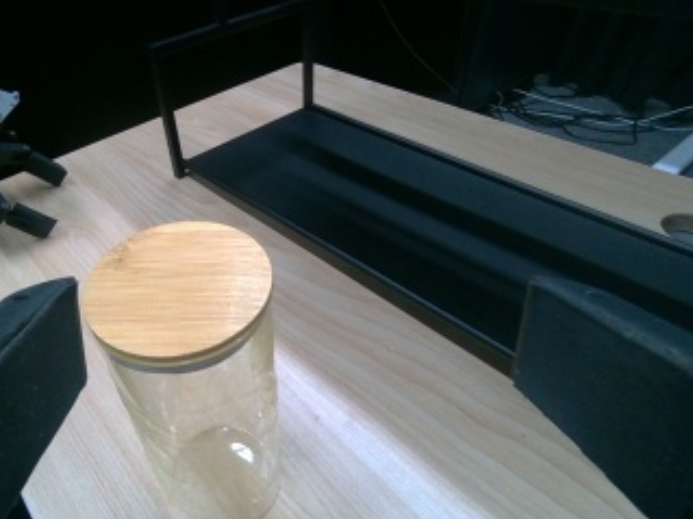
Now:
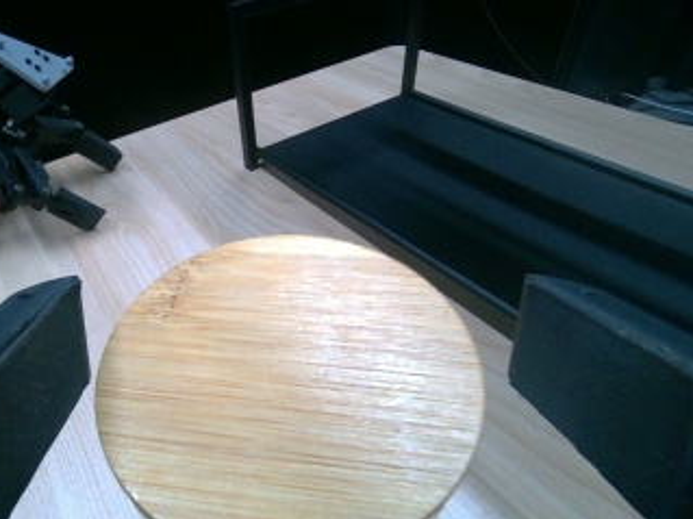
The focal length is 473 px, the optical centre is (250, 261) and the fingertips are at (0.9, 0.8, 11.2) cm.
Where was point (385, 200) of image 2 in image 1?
[290, 199]
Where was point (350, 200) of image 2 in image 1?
[261, 200]
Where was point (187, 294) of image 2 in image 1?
[129, 257]
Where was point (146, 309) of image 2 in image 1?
[96, 271]
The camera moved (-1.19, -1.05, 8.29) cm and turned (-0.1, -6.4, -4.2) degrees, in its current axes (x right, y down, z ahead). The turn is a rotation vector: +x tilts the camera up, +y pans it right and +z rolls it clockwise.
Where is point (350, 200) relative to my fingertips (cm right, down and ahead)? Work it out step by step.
Match in image 1: (261, 200)
Lens distortion: small
Corrected for the turn = (261, 200) rotated by (0.1, 6.4, 4.2) degrees = (319, 202)
Shift in x = 319 − 350 = -31 px
Pixels from centre = 319 − 250 = 69 px
Depth = (focal length × move right − pixels from centre × move ahead) / shift = (473 × (-1.19) − 69 × 8.29) / (-31) = (-562.87 − 572.01) / (-31) = -1134.88 / (-31) = 36.6 cm
Right of the camera = (x − centre x) × depth / focal length = (350 − 250) × 36.6 / 473 = 7.7 cm
Down from the camera = (y − centre y) × depth / focal length = (200 − 261) × 36.6 / 473 = -4.7 cm
From the fingertips = (right, down, depth) − fingertips = (7.7, -4.7, 36.6) − (0.9, 0.8, 11.2) = (6.8, -5.5, 25.4) cm
If I closed now, would that point be between the fingertips? no
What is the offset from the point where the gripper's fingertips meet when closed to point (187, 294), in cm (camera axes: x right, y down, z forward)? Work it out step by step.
Match in image 1: (129, 257)
Lens distortion: small
Corrected for the turn = (129, 257) rotated by (0.1, 6.4, 4.2) degrees = (185, 250)
Shift in y = 250 − 294 = -44 px
Pixels from centre = 250 − 261 = -11 px
Depth = (focal length × move down − pixels from centre × move ahead) / shift = (473 × (-1.05) − (-11) × 8.29) / (-44) = (-496.65 − (-91.19)) / (-44) = -405.46 / (-44) = 9.2 cm
Right of the camera = (x − centre x) × depth / focal length = (187 − 250) × 9.2 / 473 = -1.2 cm
Down from the camera = (y − centre y) × depth / focal length = (294 − 261) × 9.2 / 473 = 0.6 cm
From the fingertips = (right, down, depth) − fingertips = (-1.2, 0.6, 9.2) − (0.9, 0.8, 11.2) = (-2.1, -0.2, -2.0) cm
If I closed now, would that point be between the fingertips? maybe
